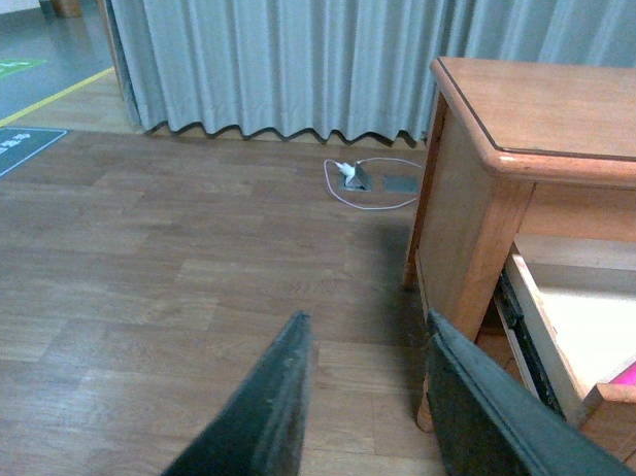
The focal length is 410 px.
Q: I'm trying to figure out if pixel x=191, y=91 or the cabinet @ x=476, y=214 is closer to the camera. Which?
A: That would be the cabinet @ x=476, y=214.
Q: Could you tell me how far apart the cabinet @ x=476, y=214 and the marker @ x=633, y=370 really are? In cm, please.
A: 22 centimeters
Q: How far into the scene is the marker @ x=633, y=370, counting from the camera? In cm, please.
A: Roughly 40 centimeters from the viewpoint.
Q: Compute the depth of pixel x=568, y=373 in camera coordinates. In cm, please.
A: 32 centimeters or so.
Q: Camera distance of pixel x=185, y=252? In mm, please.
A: Depth: 1103 millimeters.
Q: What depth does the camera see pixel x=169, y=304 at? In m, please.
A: 0.94 meters or so.
